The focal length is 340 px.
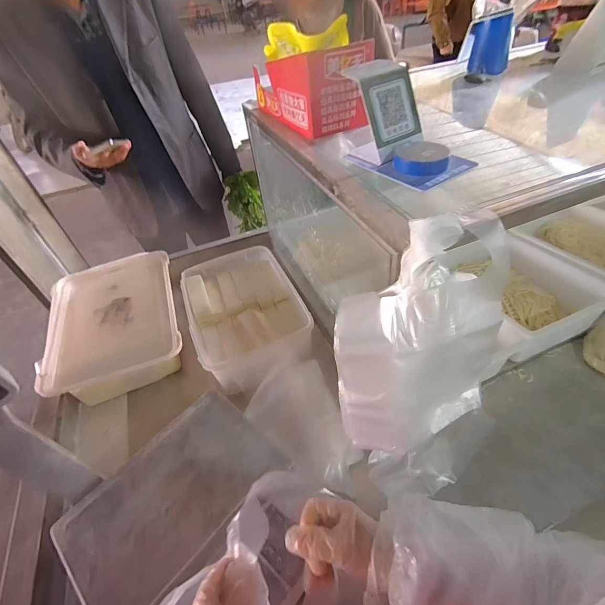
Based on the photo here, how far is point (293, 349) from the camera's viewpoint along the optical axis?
691 mm

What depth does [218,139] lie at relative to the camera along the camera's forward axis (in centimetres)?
133.7

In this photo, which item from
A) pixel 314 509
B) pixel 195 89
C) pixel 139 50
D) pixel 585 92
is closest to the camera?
pixel 314 509

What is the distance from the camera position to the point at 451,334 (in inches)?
15.45

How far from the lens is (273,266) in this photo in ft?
3.063

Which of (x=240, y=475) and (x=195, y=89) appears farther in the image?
(x=195, y=89)

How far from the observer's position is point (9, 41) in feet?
3.066

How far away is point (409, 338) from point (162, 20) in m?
1.235

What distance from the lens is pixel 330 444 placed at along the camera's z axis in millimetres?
626

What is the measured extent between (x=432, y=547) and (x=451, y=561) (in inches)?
0.70

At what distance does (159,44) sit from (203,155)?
0.330 meters

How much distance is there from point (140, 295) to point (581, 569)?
2.855 feet

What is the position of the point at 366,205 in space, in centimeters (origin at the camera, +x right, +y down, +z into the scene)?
(8.3, -12.6, 43.9)

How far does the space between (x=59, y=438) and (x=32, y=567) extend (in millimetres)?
237

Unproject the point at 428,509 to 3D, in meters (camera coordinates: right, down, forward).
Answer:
(0.118, 0.194, 0.311)

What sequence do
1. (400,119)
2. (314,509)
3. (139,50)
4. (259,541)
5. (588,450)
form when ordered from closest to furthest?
1. (314,509)
2. (259,541)
3. (400,119)
4. (588,450)
5. (139,50)

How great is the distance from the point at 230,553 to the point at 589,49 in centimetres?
119.9

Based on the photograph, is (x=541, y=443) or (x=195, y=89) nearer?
(x=541, y=443)

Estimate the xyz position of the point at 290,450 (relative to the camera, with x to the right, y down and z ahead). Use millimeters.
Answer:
(-22, 277, 630)

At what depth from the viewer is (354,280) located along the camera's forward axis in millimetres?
552

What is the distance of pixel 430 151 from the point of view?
19.26 inches

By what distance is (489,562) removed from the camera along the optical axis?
0.274 metres

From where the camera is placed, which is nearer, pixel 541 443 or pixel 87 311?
pixel 541 443
